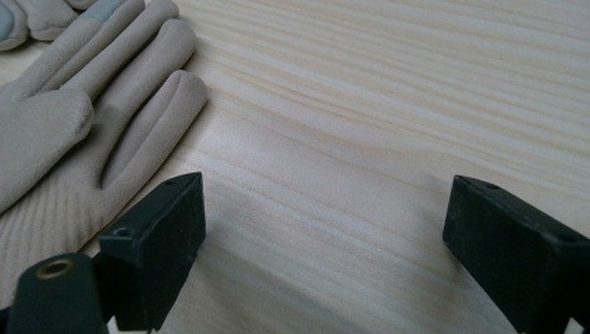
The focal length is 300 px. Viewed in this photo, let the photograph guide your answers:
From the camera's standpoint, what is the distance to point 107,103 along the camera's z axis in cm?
13.0

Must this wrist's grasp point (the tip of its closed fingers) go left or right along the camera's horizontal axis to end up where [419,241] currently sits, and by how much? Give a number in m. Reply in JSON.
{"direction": "right", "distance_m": 0.034}

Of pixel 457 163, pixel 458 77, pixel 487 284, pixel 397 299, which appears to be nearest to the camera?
pixel 487 284

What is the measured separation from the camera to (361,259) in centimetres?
10.1

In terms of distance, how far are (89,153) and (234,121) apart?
0.190 ft

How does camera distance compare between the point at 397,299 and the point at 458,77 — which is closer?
the point at 397,299

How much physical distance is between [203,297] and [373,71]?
0.116m

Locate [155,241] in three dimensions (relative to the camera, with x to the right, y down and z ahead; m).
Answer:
(-0.029, 0.016, 0.063)

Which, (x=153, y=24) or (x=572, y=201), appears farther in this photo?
(x=153, y=24)

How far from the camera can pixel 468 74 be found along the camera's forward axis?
5.39 inches

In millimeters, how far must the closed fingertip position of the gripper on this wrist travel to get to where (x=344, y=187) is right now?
10

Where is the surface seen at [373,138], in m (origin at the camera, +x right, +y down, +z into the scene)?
(0.032, -0.011, 0.122)

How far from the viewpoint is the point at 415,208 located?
4.27 inches

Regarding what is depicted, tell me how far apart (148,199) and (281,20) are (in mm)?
122

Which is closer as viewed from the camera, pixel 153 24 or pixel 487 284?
pixel 487 284

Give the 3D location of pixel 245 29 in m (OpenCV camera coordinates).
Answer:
(-0.025, -0.070, 0.154)

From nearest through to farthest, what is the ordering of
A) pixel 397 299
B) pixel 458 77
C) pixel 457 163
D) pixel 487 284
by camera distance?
pixel 487 284 → pixel 397 299 → pixel 457 163 → pixel 458 77

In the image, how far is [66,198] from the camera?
0.111 m

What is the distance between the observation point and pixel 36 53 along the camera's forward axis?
15.7cm

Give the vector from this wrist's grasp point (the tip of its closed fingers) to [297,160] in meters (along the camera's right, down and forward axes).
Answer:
(-0.008, -0.009, 0.006)

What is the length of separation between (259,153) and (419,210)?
2.49 inches

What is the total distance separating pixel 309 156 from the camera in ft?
0.390

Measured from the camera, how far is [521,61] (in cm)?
14.0

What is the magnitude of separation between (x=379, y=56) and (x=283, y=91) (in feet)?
0.164

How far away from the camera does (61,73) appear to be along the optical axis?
0.459ft

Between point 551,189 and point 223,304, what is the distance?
4.84 inches

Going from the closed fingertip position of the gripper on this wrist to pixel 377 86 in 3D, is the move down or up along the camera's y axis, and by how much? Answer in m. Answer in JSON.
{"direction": "up", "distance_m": 0.042}
